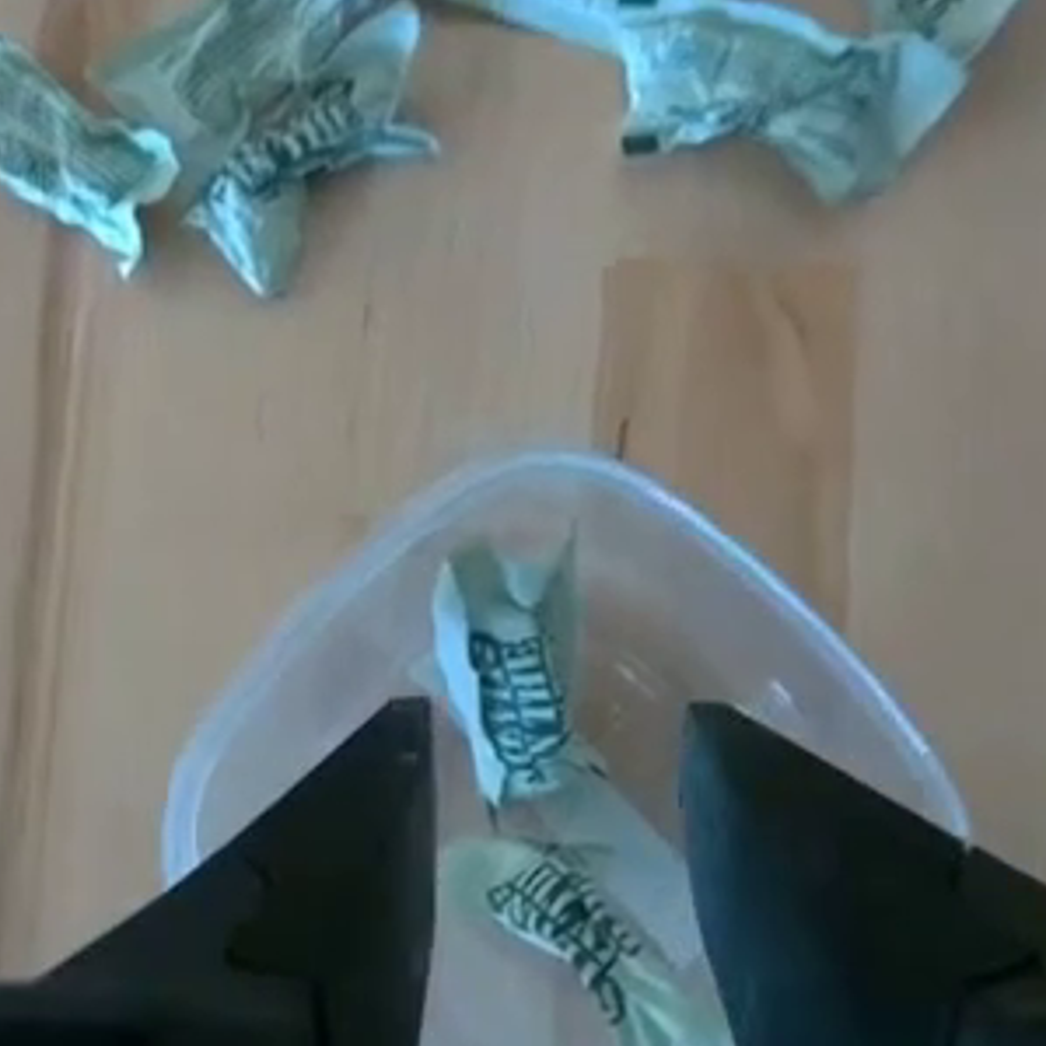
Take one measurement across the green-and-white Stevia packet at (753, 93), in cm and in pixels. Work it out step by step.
Real span ≈ 5.1 cm
Opposite edges: (624, 66), (928, 131)
Span in the image = √((928 - 624)² + (131 - 66)²) = 311 px
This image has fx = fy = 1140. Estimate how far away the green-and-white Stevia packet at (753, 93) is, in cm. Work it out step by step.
Depth = focal length × real span / span in the image = 1140 × 5.1 / 311 = 18.7 cm
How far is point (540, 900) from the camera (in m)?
0.181
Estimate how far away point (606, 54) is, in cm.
20.0
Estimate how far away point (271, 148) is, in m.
0.194
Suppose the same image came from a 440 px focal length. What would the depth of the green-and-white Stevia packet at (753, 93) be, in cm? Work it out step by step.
Depth = focal length × real span / span in the image = 440 × 5.1 / 311 = 7.2 cm
